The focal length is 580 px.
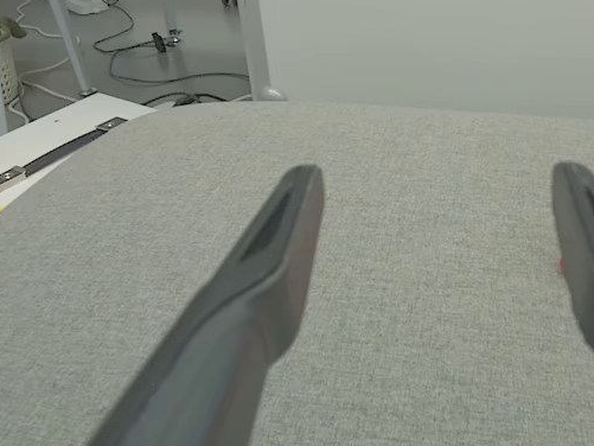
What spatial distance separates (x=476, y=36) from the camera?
24.77 inches

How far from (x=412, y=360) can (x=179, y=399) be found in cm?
20.7

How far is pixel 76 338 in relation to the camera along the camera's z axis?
310 mm

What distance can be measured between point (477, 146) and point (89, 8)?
182.9cm

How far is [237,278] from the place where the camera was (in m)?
0.084

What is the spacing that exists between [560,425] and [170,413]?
0.678ft

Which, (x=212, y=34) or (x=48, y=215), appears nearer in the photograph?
(x=48, y=215)

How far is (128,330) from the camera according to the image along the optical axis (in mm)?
308

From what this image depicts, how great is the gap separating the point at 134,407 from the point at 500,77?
0.662m

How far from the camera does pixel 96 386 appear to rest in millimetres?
286

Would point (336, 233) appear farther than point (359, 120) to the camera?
No

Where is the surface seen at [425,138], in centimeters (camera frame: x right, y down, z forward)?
(9.4, -6.2, 41.7)

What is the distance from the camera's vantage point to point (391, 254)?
1.039 feet

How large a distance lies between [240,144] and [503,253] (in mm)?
223

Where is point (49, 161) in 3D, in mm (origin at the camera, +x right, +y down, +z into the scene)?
(-326, -86, 844)

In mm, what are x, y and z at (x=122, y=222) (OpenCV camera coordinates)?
(-104, -2, 383)

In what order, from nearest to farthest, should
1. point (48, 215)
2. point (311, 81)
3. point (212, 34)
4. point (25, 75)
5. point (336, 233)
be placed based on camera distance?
point (336, 233) < point (48, 215) < point (311, 81) < point (25, 75) < point (212, 34)

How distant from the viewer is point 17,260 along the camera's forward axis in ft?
1.227

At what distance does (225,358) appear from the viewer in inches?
2.92

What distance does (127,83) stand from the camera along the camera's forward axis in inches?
57.99

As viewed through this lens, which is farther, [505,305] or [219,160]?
[219,160]

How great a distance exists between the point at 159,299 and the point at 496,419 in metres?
0.177

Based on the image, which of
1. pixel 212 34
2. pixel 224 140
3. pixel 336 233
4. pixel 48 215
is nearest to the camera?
pixel 336 233
